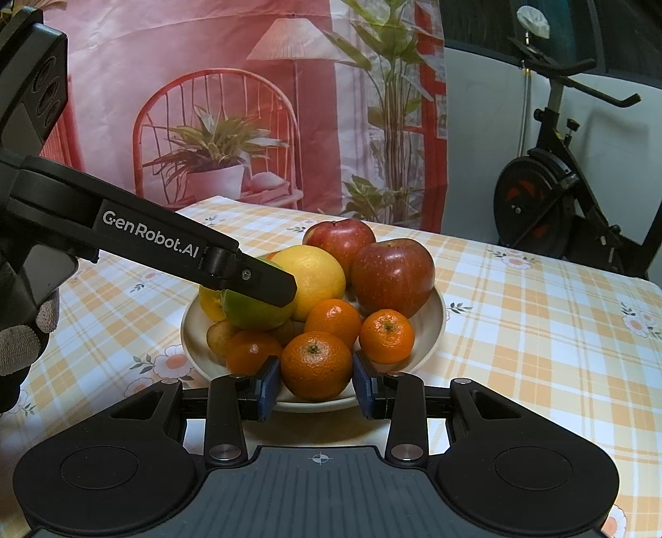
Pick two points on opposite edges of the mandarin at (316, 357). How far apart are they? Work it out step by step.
Physical span: about 3.3 cm
Edges: (316, 330), (316, 402)
Span in pixels = 402 - 330 = 72 px
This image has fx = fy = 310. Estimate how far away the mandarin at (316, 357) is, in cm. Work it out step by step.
Distance from the camera = focal length * physical span / span in pixels = 310 * 3.3 / 72 = 14.2 cm
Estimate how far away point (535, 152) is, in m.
0.895
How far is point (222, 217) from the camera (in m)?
0.521
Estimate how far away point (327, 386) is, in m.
0.131
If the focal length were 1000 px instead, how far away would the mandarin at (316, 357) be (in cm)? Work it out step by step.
Distance from the camera = focal length * physical span / span in pixels = 1000 * 3.3 / 72 = 45.8 cm
